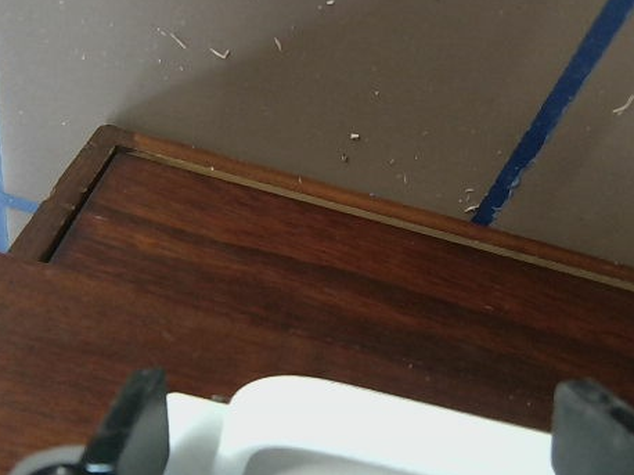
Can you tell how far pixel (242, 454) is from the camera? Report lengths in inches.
Its depth is about 6.1 in.
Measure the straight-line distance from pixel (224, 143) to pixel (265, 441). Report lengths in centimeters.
Just about 16.8 cm.
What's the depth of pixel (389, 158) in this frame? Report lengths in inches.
About 11.2 in from the camera.
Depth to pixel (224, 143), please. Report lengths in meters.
Somewhere near 0.292 m.
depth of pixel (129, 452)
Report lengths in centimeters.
Around 11.7 cm.
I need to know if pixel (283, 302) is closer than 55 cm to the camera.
Yes
